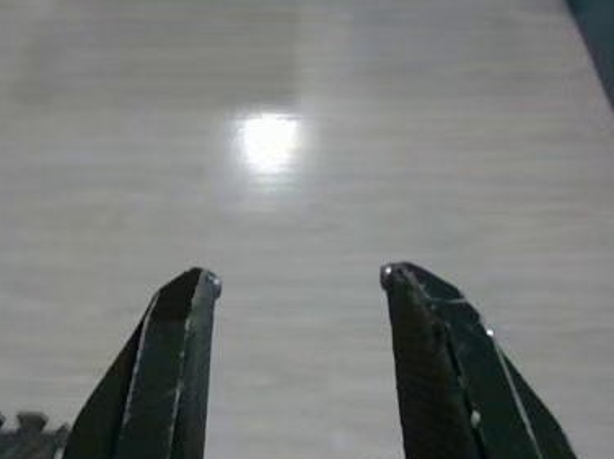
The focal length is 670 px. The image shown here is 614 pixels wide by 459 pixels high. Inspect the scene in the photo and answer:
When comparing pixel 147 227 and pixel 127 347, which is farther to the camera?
pixel 147 227

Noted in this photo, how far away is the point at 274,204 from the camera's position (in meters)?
0.919

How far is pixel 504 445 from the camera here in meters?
0.072

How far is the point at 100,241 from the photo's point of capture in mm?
865

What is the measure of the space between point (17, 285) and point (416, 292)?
2.708ft

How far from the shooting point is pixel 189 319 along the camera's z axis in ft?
0.294

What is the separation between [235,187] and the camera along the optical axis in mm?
929

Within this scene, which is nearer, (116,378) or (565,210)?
(116,378)

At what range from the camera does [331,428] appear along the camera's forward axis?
0.751 metres

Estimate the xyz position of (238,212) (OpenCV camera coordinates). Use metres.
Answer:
(-0.094, -0.023, 0.906)

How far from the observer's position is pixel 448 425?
0.079 metres

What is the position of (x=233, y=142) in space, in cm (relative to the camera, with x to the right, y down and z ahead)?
(-10.9, -12.8, 97.7)

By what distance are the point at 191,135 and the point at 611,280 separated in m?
0.605

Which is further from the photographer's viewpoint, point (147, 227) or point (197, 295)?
point (147, 227)

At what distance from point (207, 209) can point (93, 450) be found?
0.845 meters

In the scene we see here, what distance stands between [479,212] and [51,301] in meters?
0.578

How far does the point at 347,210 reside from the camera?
91.9 cm

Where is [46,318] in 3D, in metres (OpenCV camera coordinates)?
(-0.322, 0.110, 0.801)

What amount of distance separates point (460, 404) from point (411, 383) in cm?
1.7

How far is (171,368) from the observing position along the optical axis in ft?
0.263
